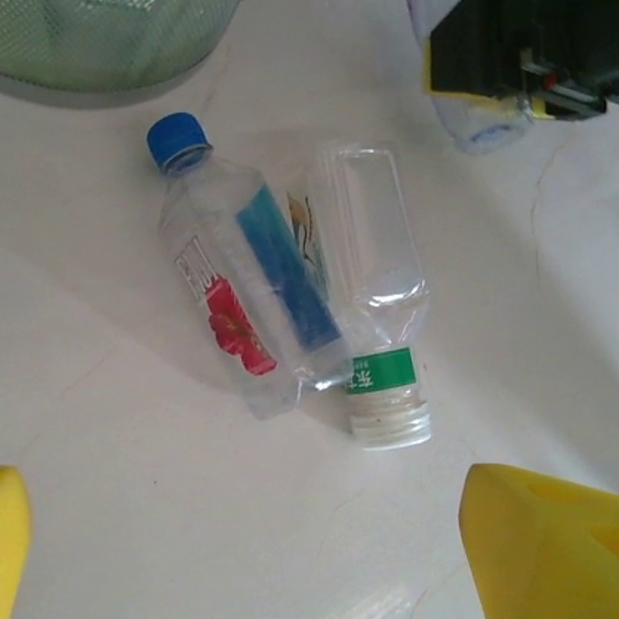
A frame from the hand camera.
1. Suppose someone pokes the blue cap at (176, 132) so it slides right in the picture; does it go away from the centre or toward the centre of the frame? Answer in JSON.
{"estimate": "toward the centre"}
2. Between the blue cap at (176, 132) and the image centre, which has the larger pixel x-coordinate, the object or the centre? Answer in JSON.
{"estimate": "the centre"}
